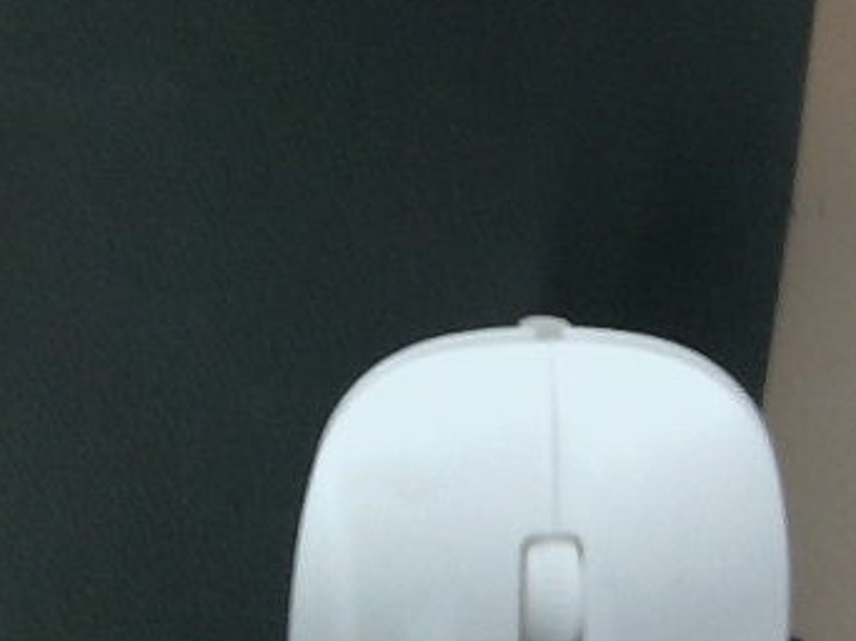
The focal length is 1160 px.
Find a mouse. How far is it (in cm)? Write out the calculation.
Location: (539, 614)
Endpoints: (291, 598), (787, 607)
Size in the image = sqrt((787 - 291)^2 + (607 - 598)^2) = 496 px
Actual size ≈ 5.6 cm
Distance = focal length * actual size / size in the image = 1160 * 5.6 / 496 = 13.1 cm
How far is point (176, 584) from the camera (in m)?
0.21
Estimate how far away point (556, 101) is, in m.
0.20
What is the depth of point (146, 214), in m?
0.20
